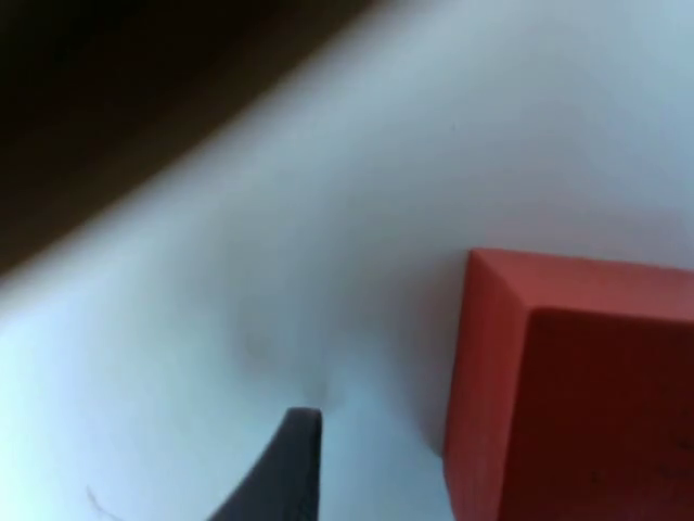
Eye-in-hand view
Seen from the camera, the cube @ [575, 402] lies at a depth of 3.4 in.
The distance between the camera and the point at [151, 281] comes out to 5.3 in.
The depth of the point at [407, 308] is 5.4 in.
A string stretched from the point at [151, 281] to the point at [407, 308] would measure 2.1 in.
